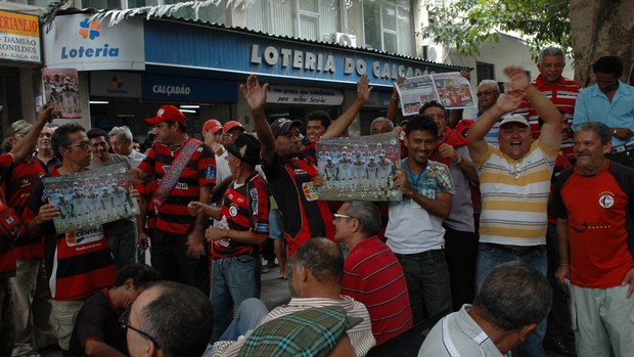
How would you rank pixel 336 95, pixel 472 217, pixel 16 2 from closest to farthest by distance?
pixel 472 217, pixel 16 2, pixel 336 95

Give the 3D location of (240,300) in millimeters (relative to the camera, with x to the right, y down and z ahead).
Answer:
(-595, 951, 4613)

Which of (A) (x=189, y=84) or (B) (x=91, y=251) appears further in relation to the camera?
(A) (x=189, y=84)

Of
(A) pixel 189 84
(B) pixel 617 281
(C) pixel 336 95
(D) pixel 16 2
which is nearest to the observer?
(B) pixel 617 281

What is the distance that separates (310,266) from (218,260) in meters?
2.00

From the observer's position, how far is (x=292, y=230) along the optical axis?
442 centimetres

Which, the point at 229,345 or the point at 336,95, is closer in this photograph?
the point at 229,345

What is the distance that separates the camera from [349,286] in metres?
3.56

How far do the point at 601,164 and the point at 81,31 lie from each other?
26.3 ft

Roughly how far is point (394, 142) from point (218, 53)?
7.51m

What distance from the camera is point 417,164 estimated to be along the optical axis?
14.4 feet

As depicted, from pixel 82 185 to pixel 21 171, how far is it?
123 cm

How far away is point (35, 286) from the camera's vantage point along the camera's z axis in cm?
559

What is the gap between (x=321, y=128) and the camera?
5.23 meters

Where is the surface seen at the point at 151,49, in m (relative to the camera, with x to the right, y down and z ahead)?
(-2.71, -2.12, 9.70)

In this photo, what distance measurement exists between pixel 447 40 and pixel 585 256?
557 inches

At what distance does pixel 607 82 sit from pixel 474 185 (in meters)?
1.52

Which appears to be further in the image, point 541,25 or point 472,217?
point 541,25

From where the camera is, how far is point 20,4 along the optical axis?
9.18 metres

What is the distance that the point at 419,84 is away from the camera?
5676mm

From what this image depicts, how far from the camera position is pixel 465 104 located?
5.54 meters

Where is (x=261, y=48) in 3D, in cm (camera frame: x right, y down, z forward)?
(-113, -264, 1198)

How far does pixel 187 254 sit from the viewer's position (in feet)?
16.8
